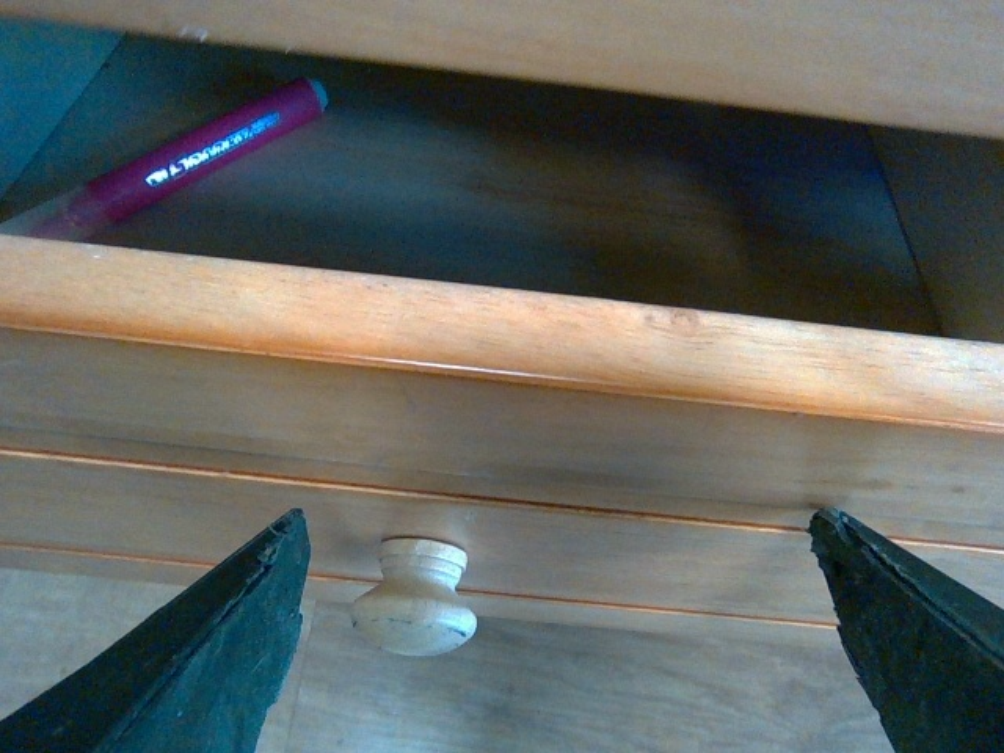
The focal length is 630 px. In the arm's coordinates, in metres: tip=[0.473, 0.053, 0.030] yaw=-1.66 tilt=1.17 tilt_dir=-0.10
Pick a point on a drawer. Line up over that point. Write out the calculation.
Drawer: pixel (628, 455)
Going straight down, the gripper lands at: (551, 524)
Error right in the picture ≈ 0.008 m
Error up in the picture ≈ 0.000 m
Picture right, in the arm's axes = (cos(yaw), sin(yaw)) = (cos(-1.66), sin(-1.66)) = (-0.089, -0.996)
Picture up, in the arm's axes = (-sin(yaw), cos(yaw)) = (0.996, -0.089)
Move = error right × picture right + error up × picture up = 0.008 × (-0.089, -0.996) + 0.000 × (0.996, -0.089) = (-0.001, -0.008) m
New position = tip + move = (0.473, 0.053) + (-0.001, -0.008) = (0.472, 0.045) m
Distance to move = √((-0.001)² + (-0.008)²) = 0.008 m
Lined up before moving (within 0.02 m)? 0.008 < 0.02, so yes
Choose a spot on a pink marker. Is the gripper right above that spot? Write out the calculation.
Pink marker: pixel (195, 152)
Going straight down, the gripper lands at: (551, 524)
Error right in the picture ≈ -0.118 m
Error up in the picture ≈ 0.155 m
Picture right, in the arm's axes = (cos(yaw), sin(yaw)) = (cos(-1.66), sin(-1.66)) = (-0.089, -0.996)
Picture up, in the arm's axes = (-sin(yaw), cos(yaw)) = (0.996, -0.089)
Move = error right × picture right + error up × picture up = -0.118 × (-0.089, -0.996) + 0.155 × (0.996, -0.089) = (0.165, 0.104) m
New position = tip + move = (0.473, 0.053) + (0.165, 0.104) = (0.638, 0.157) m
Distance to move = √(0.165² + 0.104²) = 0.195 m
Lined up (within 0.02 m)? 0.195 ≥ 0.02, so no
